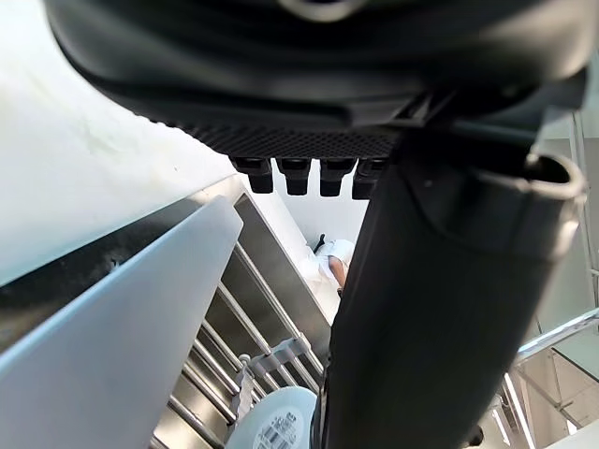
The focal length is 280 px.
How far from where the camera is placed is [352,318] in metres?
0.061

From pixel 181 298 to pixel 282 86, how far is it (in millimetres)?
87

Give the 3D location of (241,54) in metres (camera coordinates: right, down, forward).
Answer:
(-0.011, -0.027, 0.041)

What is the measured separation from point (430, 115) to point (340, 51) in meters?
0.019

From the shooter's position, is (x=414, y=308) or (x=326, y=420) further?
(x=326, y=420)

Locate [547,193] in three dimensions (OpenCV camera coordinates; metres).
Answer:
(0.035, -0.006, 0.041)

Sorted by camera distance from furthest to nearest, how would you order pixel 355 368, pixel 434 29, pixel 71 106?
pixel 71 106, pixel 355 368, pixel 434 29

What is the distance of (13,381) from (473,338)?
0.083m

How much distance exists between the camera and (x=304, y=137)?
0.070 m

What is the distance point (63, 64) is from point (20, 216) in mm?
108

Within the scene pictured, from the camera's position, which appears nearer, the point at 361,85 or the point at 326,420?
the point at 361,85

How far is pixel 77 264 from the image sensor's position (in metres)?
0.094

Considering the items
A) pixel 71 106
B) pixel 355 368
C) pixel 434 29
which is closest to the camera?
pixel 434 29

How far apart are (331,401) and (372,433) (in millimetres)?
12

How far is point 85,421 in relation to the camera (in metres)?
0.057

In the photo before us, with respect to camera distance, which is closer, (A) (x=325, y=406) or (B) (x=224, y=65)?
(B) (x=224, y=65)

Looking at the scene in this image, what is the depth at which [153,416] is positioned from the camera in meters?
0.072

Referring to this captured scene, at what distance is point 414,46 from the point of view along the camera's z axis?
39mm

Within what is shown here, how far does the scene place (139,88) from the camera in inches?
1.83

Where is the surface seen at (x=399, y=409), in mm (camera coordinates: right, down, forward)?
(18, 36, 57)

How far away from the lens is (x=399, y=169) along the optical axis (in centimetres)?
5.0

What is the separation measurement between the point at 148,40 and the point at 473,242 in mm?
58

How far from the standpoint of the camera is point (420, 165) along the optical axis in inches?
1.87
